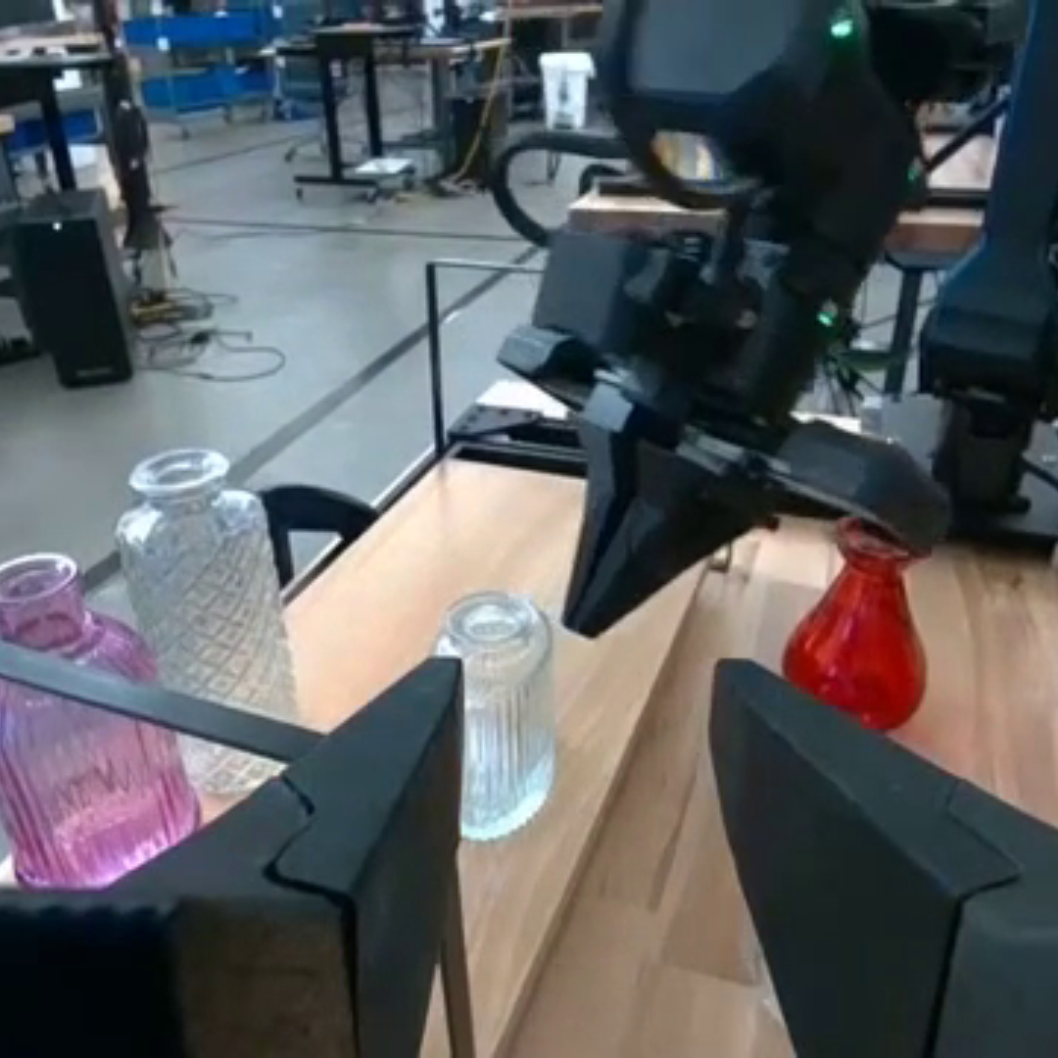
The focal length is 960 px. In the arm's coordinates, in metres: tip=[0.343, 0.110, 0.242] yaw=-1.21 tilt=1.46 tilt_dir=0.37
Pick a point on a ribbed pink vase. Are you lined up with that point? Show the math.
Ribbed pink vase: at (86, 780)
Spot straight below the gripper: below the picture
Offset right in the picture ≈ -0.153 m
Offset up in the picture ≈ 0.146 m
Picture right, in the arm's axes = (cos(yaw), sin(yaw)) = (cos(-1.21), sin(-1.21)) = (0.353, -0.936)
Picture up, in the arm's axes = (-sin(yaw), cos(yaw)) = (0.936, 0.353)
Move = offset right · picture right + offset up · picture up = -0.153 · (0.353, -0.936) + 0.146 · (0.936, 0.353) = (0.083, 0.195) m
Target = tip + move = (0.343, 0.110) + (0.083, 0.195) = (0.426, 0.305) m
Distance to move = √(0.083² + 0.195²) = 0.212 m
Lined up (within 0.02 m)? 0.212 ≥ 0.02, so no
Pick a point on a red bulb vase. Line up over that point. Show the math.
Red bulb vase: at (850, 656)
Spot straight below the gripper: below the picture
Offset right in the picture ≈ 0.142 m
Offset up in the picture ≈ 0.292 m
Picture right, in the arm's axes = (cos(yaw), sin(yaw)) = (cos(-1.21), sin(-1.21)) = (0.353, -0.936)
Picture up, in the arm's axes = (-sin(yaw), cos(yaw)) = (0.936, 0.353)
Move = offset right · picture right + offset up · picture up = 0.142 · (0.353, -0.936) + 0.292 · (0.936, 0.353) = (0.323, -0.030) m
Target = tip + move = (0.343, 0.110) + (0.323, -0.030) = (0.666, 0.080) m
Distance to move = √(0.323² + (-0.030)²) = 0.324 m
Lined up before moving (within 0.02 m)? 0.324 ≥ 0.02, so no
